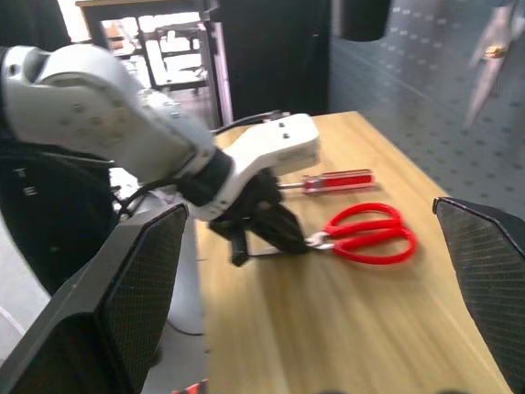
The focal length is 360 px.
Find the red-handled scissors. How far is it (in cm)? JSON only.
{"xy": [389, 228], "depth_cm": 35.3}
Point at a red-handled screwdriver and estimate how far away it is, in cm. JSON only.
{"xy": [353, 180], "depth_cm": 41.7}
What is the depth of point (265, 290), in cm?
29.9
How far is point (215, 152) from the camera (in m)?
0.272
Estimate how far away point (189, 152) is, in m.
0.257
